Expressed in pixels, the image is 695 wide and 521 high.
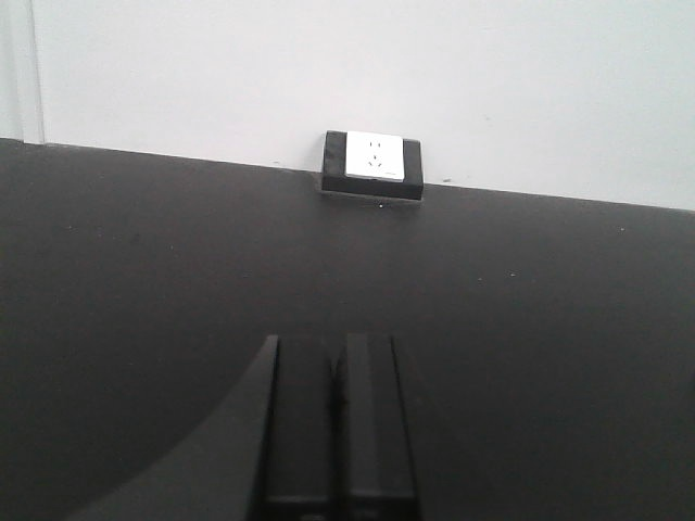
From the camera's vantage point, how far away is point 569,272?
607 mm

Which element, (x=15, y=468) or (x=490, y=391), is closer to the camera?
(x=15, y=468)

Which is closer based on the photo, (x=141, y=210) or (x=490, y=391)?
(x=490, y=391)

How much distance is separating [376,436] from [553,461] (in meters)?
0.305

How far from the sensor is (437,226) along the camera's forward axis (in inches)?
27.16

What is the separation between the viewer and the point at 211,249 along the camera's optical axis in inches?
21.72

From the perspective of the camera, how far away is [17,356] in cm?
36.5

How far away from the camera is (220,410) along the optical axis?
0.090 meters

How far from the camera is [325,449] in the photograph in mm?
84

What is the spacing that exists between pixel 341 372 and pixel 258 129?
0.747 metres

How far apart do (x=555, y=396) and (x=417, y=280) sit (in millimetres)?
181

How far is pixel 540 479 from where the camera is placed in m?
0.324

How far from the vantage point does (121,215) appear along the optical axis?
0.599 metres

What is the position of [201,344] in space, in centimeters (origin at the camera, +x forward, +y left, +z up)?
(40.2, 10.1, -8.1)

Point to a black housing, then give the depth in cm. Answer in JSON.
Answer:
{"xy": [333, 157], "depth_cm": 77.4}

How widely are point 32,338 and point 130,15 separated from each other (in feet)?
1.717

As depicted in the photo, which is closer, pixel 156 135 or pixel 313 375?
pixel 313 375

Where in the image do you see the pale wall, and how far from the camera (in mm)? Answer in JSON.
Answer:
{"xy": [434, 76], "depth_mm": 790}

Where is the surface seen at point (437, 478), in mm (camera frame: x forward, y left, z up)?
(76, -14, -34)
